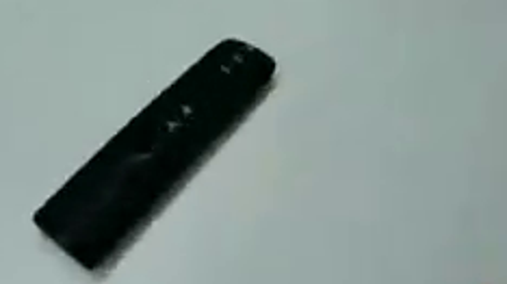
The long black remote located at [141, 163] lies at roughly 20.6 centimetres from the camera.
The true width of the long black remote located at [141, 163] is 3.8 centimetres.
